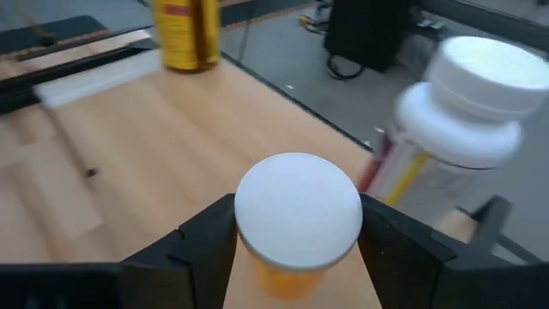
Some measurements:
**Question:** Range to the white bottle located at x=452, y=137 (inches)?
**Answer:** 5.6

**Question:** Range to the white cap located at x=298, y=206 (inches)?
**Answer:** 3.7

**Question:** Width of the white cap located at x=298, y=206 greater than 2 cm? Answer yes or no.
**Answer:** yes

